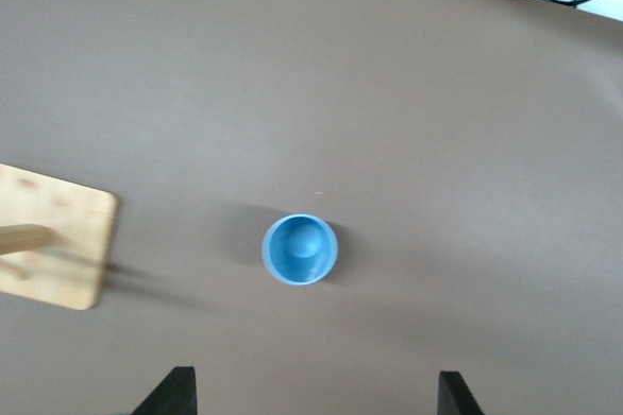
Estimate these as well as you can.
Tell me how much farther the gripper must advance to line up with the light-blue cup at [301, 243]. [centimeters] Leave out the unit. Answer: 39.3
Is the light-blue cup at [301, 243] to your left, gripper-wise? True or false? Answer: true
